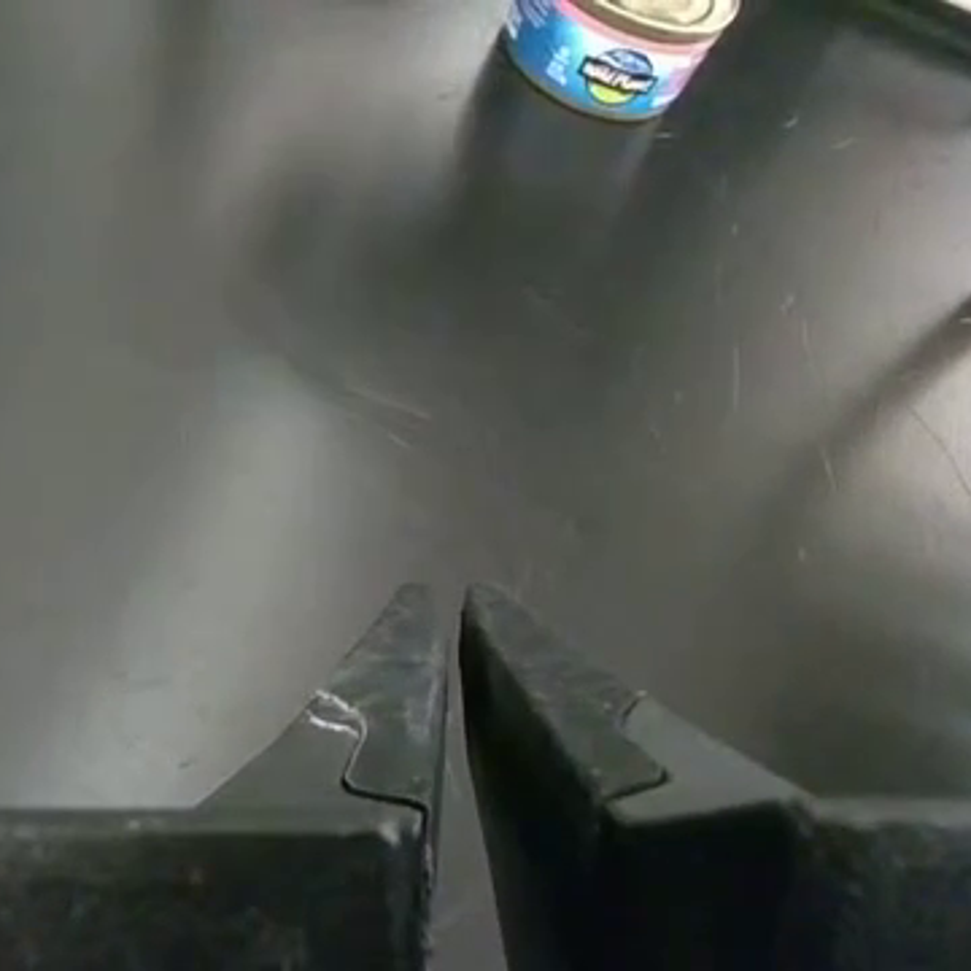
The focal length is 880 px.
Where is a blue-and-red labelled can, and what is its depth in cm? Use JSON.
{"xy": [613, 52], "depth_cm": 33.0}
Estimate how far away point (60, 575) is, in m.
0.205
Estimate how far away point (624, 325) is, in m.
0.295
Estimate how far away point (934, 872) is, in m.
0.035
